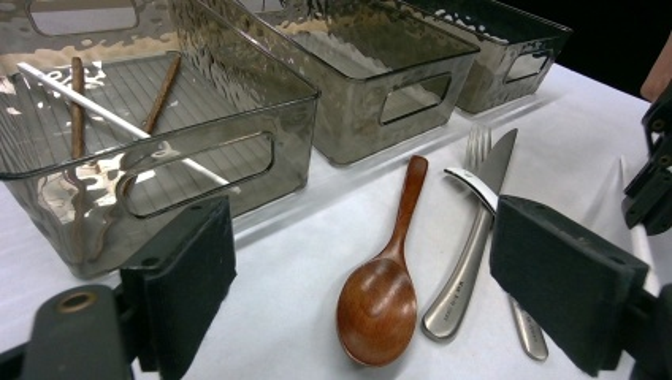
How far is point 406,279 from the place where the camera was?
188 millimetres

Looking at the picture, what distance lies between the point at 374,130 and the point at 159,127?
6.93 inches

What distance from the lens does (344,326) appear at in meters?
0.165

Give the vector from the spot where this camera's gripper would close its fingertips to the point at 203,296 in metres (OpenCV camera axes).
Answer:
(-0.040, 0.018, -0.033)

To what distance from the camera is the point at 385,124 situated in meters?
0.276

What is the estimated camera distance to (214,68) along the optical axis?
31.8 cm

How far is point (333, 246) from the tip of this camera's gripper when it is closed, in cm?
11.0

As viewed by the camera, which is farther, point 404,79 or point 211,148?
point 404,79

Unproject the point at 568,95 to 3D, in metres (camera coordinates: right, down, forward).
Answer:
(0.301, -0.123, 0.442)

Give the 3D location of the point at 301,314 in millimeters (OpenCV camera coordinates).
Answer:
(-18, 67, 184)

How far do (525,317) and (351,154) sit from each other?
15.9 cm

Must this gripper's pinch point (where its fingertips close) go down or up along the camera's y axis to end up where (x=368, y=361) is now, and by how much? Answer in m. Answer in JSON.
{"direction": "down", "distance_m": 0.070}

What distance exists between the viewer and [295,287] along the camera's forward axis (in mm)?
195

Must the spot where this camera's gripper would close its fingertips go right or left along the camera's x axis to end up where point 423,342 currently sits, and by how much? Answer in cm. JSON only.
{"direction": "right", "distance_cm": 3.7}

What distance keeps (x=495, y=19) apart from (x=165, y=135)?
0.454 m

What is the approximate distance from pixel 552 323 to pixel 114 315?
8.7 cm

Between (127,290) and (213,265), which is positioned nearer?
(127,290)

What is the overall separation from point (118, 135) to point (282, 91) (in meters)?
0.140

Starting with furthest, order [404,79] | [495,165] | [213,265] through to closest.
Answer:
[495,165] → [404,79] → [213,265]

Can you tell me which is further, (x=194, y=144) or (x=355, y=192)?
(x=355, y=192)

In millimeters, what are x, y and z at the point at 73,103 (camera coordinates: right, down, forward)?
(-213, -71, 277)

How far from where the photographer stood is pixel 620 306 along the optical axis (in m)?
0.062

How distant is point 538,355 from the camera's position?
182 millimetres

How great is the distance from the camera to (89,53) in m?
0.336

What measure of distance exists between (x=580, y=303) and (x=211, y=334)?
0.518ft

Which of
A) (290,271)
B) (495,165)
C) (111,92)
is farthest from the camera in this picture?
(111,92)

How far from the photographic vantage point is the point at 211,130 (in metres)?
0.170
